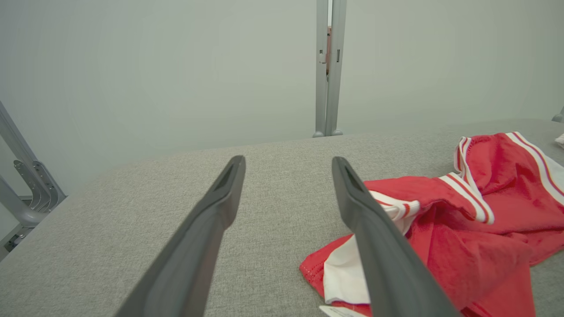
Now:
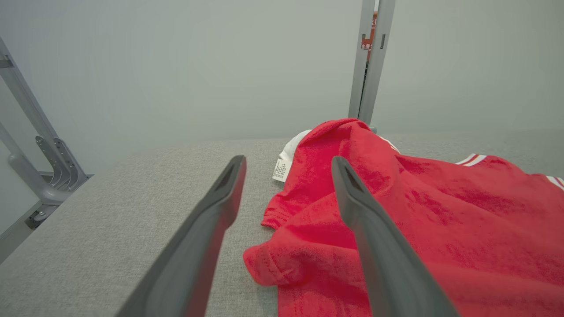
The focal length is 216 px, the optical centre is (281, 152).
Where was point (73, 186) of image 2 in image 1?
[53, 207]
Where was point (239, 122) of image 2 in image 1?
[215, 134]
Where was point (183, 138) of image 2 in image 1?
[163, 153]
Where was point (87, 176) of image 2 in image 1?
[66, 195]
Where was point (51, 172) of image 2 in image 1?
[30, 196]
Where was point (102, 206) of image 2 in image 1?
[86, 211]
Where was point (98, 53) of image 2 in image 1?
[77, 77]
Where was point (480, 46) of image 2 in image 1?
[423, 55]
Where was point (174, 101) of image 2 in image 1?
[152, 118]
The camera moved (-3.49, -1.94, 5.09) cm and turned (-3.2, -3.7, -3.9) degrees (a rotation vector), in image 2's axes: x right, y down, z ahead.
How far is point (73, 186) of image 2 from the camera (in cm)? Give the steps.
Same point in image 1: (53, 207)
Lens distortion: too large to triangulate
Estimated depth ≈ 75.4 cm
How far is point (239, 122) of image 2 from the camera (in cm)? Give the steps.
Same point in image 1: (215, 134)
Lens distortion: small
Without the rotation = (215, 134) rotated by (3.2, 3.7, 3.9) degrees = (231, 118)
Shift in x = 231 - 239 = -8 px, too small to triangulate
Estimated depth ≈ 67.3 cm
